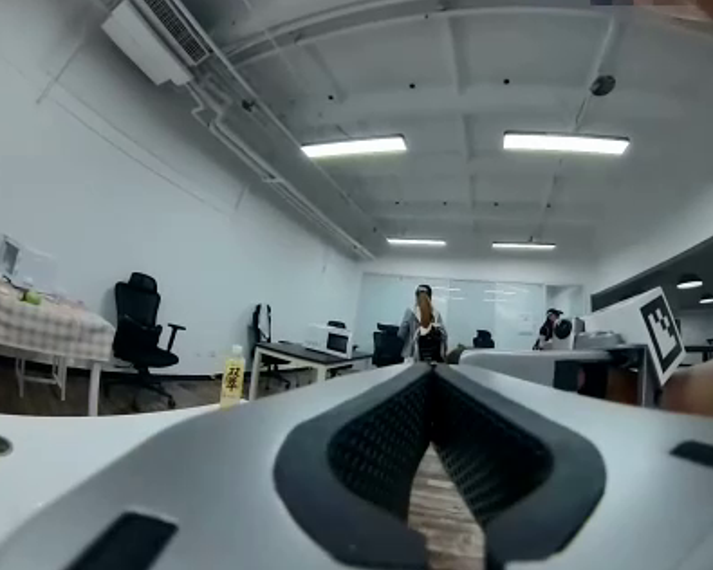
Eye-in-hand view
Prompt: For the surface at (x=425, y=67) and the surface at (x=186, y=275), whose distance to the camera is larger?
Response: The farther one is the surface at (x=186, y=275).

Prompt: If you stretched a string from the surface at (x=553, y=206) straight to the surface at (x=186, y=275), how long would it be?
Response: Looks like 587 cm.

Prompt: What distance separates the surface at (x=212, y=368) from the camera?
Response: Close to 364 cm.

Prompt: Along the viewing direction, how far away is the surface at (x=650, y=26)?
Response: Looks like 73 cm.

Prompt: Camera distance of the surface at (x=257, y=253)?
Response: Roughly 416 cm.

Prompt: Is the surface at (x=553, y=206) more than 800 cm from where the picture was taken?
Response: No.

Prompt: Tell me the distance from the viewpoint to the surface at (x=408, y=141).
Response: Close to 343 cm.

